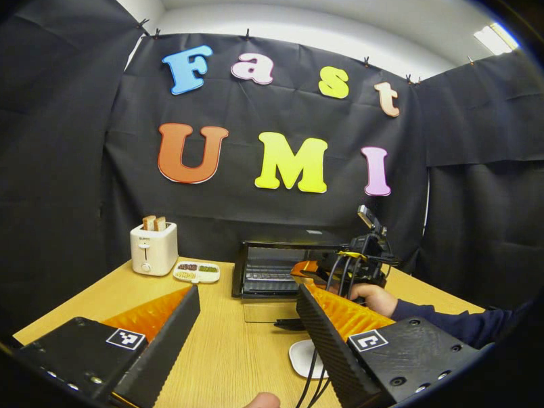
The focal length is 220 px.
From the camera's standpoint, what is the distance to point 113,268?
0.73 meters

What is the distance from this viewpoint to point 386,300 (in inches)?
12.18

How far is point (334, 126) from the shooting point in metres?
1.00

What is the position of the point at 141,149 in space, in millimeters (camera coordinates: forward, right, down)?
(756, -543, -254)

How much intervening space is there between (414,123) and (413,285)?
1040 millimetres

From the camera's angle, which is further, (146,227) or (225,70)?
(225,70)

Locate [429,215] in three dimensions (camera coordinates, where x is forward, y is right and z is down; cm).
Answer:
(99.1, 89.7, 8.4)

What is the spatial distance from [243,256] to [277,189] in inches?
19.39

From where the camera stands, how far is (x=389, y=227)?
3.317 feet

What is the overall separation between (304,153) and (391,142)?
518 mm

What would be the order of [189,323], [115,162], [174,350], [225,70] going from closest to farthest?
[174,350] < [189,323] < [115,162] < [225,70]

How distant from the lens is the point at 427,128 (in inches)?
38.72

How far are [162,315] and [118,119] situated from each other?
954mm

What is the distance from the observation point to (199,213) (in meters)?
0.85

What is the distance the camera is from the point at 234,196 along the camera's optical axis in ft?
2.91

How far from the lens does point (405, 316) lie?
27.1cm
